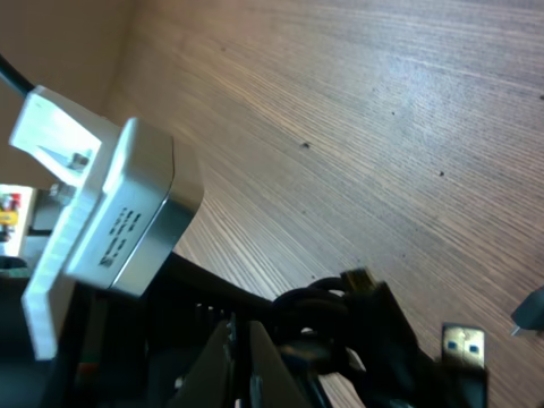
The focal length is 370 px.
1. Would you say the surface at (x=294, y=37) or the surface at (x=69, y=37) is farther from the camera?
The surface at (x=69, y=37) is more distant.
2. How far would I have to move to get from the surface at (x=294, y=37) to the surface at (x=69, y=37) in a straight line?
They're about 540 millimetres apart.
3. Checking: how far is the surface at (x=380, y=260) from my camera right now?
It's 303 millimetres away.
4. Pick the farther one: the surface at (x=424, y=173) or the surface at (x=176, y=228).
My answer is the surface at (x=424, y=173).
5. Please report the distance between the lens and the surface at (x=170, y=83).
581 millimetres from the camera.
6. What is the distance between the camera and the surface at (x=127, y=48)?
That's 729 millimetres.
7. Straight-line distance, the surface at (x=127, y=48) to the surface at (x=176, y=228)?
approx 762 millimetres
